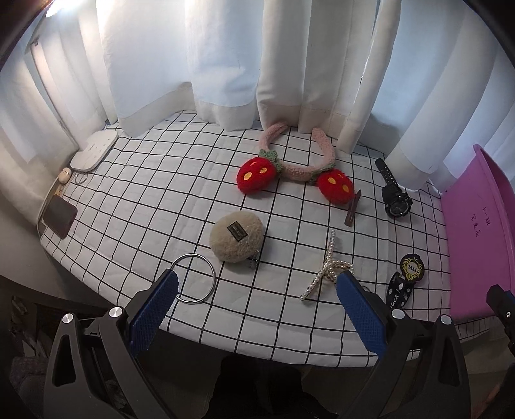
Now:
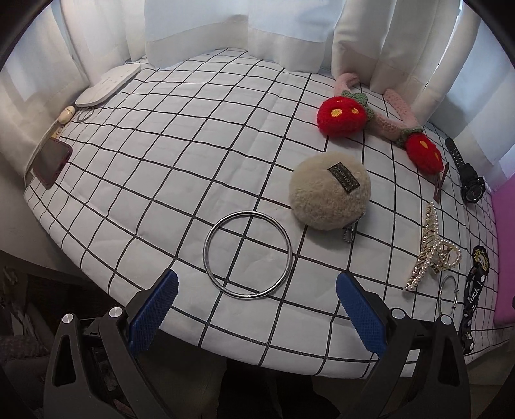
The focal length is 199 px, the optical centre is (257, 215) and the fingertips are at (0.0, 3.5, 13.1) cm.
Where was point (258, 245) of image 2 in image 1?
[196, 273]
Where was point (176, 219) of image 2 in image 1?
[152, 261]
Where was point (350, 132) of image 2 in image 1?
[261, 187]
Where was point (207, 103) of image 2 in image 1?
[166, 175]
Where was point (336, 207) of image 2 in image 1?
[231, 250]
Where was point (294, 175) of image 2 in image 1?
[212, 230]
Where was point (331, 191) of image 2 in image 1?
[227, 241]
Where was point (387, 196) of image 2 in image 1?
[290, 231]
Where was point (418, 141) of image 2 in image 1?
[327, 179]
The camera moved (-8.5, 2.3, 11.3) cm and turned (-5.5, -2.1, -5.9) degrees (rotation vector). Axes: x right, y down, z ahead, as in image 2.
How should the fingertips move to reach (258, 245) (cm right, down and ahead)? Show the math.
In image 1: (196, 273)
Lens distortion: too large to triangulate
Depth by eye ≈ 16.3 cm
Right of the camera = (x - centre x) * depth / focal length = (258 - 257) * 16.3 / 199 = 0.1 cm
Down from the camera = (y - centre y) * depth / focal length = (245 - 215) * 16.3 / 199 = 2.5 cm
From the fingertips = (right, down, depth) - fingertips = (0.1, 2.5, 16.3) - (0.0, 3.5, 13.1) = (0.1, -1.0, 3.2) cm
Between the fingers? no
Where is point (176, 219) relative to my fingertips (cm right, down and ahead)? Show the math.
In image 1: (152, 261)
Lens distortion: too large to triangulate
Depth by eye ≈ 16.7 cm
Right of the camera ≈ -7.3 cm
Down from the camera ≈ 0.4 cm
From the fingertips = (right, down, depth) - fingertips = (-7.3, 0.4, 16.7) - (0.0, 3.5, 13.1) = (-7.3, -3.1, 3.6) cm
Between the fingers? no
